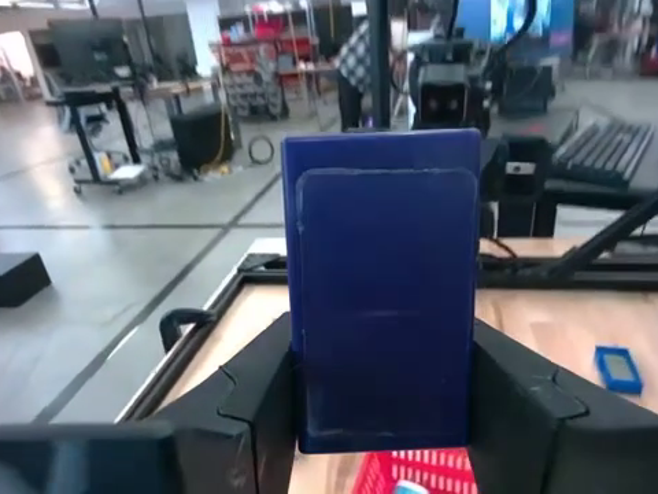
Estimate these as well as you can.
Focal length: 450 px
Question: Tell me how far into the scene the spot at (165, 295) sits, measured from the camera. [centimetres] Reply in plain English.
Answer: In this image, the depth of the spot at (165, 295) is roughly 240.6 cm.

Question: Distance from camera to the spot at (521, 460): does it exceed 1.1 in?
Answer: Yes.

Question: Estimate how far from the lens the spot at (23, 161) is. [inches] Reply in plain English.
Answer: The spot at (23, 161) lies at roughly 201.2 in from the camera.

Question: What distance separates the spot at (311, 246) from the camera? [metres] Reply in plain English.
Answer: The spot at (311, 246) sits 0.080 m from the camera.

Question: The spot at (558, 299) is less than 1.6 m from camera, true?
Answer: Yes.

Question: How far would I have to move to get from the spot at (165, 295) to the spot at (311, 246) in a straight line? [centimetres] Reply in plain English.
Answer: The distance of the spot at (165, 295) from the spot at (311, 246) is about 250.1 cm.

